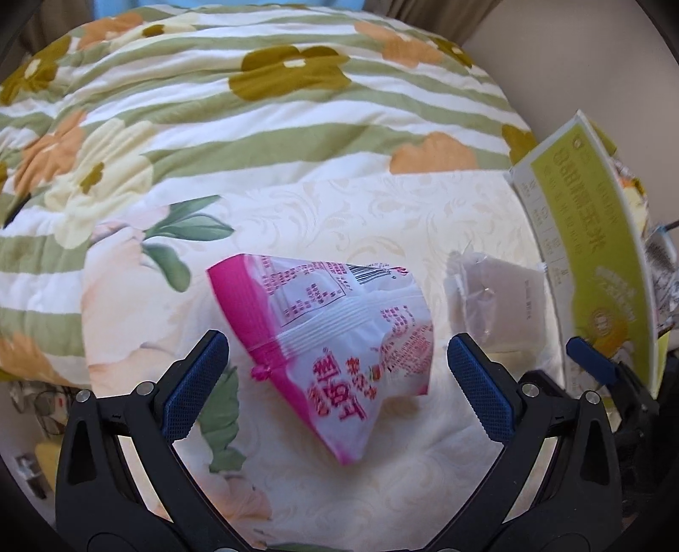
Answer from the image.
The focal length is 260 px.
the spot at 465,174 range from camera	10in
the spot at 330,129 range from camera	18in
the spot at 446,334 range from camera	7in
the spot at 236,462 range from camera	5in
